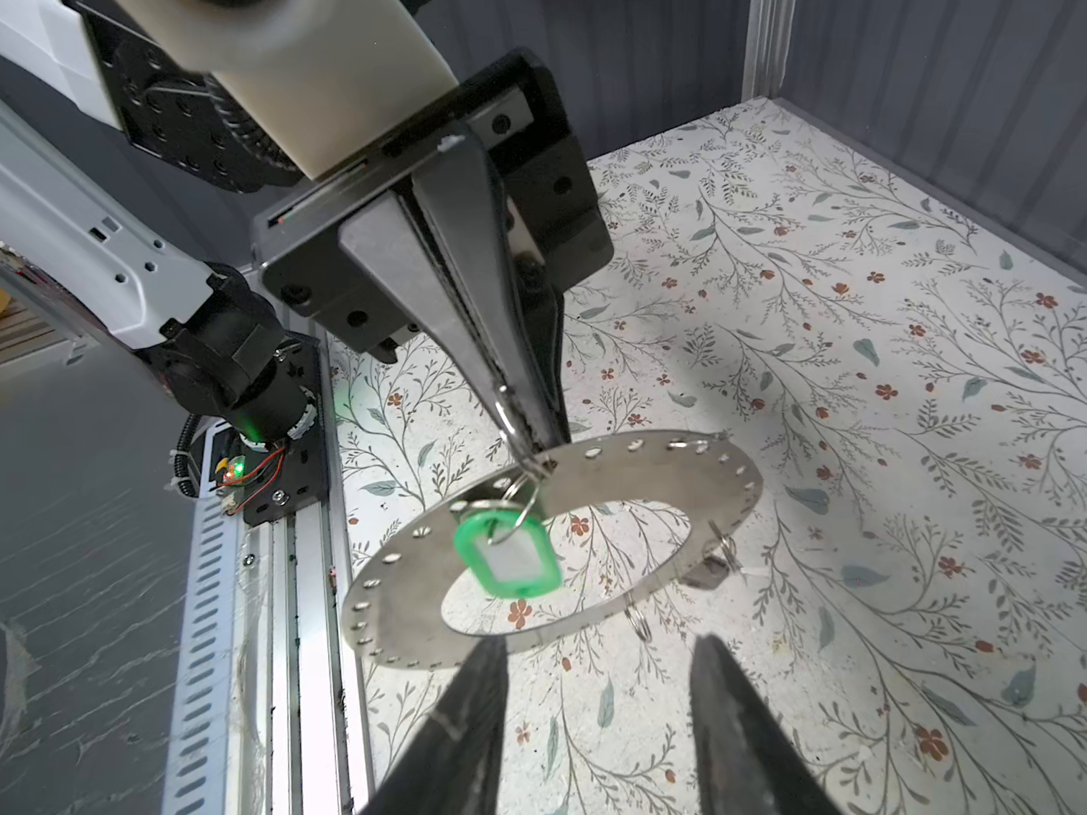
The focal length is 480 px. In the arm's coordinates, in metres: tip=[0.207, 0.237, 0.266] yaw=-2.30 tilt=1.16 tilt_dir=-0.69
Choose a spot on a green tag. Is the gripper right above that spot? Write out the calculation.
Green tag: at (511, 556)
Going straight down, the gripper lands at: (640, 767)
Gap right in the picture ~ -0.021 m
Gap up in the picture ~ 0.024 m
Picture right, in the arm's axes = (cos(yaw), sin(yaw)) = (cos(-2.30), sin(-2.30)) = (-0.666, -0.746)
Picture up, in the arm's axes = (-sin(yaw), cos(yaw)) = (0.746, -0.666)
Move = gap right * picture right + gap up * picture up = -0.021 * (-0.666, -0.746) + 0.024 * (0.746, -0.666) = (0.032, 0.000) m
Target = tip + move = (0.207, 0.237) + (0.032, 0.000) = (0.239, 0.237) m
Distance to move = sqrt(0.032**2 + 0.000**2) = 0.032 m
Lined up (within 0.02 m)? 0.032 >= 0.02, so no
